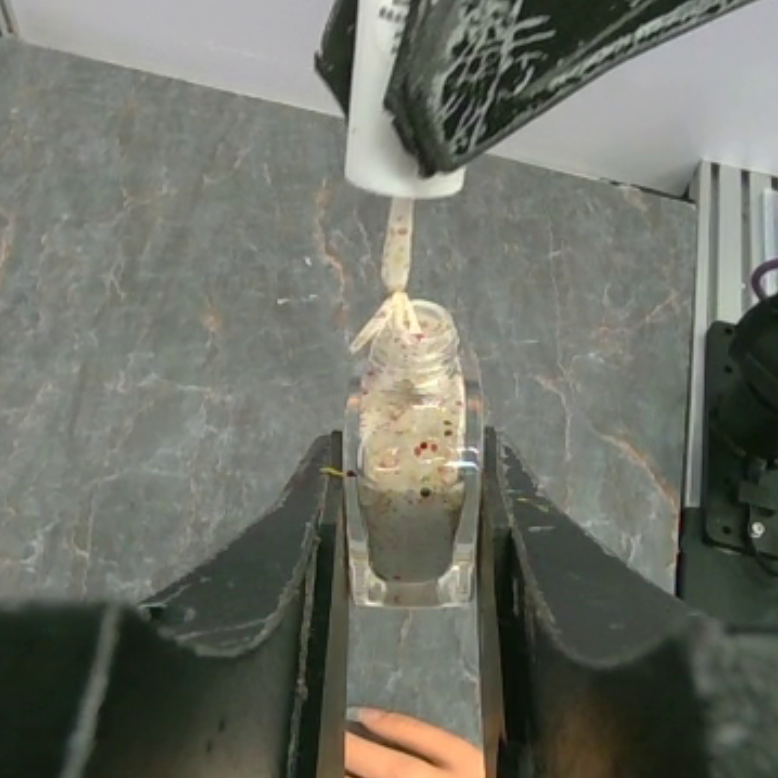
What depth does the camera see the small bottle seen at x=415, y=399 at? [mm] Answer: 122 millimetres
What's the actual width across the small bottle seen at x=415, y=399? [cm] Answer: 1.9 centimetres
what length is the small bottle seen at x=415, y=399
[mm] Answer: 47 millimetres
